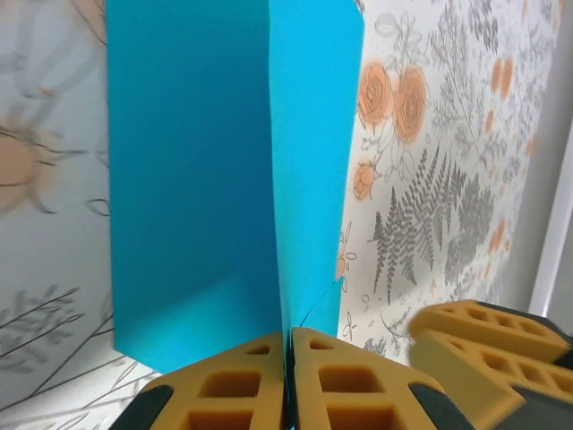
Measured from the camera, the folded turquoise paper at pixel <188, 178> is 9.1 cm away.
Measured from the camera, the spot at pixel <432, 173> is 23.6 cm away.
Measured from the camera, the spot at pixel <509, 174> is 43.8 cm away.
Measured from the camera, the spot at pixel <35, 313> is 7.6 cm away.
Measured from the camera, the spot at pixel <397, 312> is 23.8 cm away.
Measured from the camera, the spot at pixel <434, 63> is 20.5 cm away.
